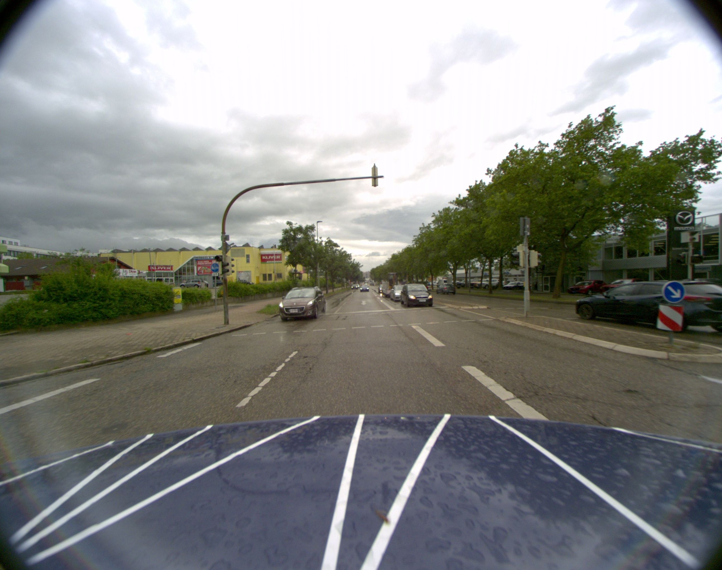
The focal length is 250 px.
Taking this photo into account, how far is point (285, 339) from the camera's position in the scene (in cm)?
824

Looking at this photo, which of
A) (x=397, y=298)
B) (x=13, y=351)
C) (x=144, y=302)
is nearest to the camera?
(x=13, y=351)

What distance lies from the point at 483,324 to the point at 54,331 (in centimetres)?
1601

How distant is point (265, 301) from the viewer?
2643 centimetres

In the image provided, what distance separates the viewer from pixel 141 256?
69.8 m

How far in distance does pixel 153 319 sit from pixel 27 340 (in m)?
4.91

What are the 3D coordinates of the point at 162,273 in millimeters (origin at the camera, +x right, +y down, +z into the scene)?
(-50306, -3636, 63723)

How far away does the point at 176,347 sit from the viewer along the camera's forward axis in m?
7.53

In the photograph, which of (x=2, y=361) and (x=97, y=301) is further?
(x=97, y=301)

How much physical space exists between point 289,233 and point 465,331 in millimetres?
17009

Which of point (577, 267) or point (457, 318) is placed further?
point (577, 267)

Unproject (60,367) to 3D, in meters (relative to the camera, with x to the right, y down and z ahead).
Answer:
(-6.96, 1.83, 5.85)

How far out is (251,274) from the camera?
214 ft

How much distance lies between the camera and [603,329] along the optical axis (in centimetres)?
846

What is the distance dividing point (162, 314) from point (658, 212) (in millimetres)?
30460

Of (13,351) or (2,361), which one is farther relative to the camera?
(13,351)

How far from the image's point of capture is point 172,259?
69.7 meters

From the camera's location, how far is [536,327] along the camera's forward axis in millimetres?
8248

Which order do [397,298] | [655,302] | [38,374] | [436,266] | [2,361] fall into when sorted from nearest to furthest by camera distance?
[655,302] < [38,374] < [2,361] < [397,298] < [436,266]

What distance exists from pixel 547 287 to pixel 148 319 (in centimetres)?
4564

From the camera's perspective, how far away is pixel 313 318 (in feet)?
40.0

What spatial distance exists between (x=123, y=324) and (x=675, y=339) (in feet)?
59.6

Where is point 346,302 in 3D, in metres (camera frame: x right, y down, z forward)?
(-1.48, 1.39, 24.00)
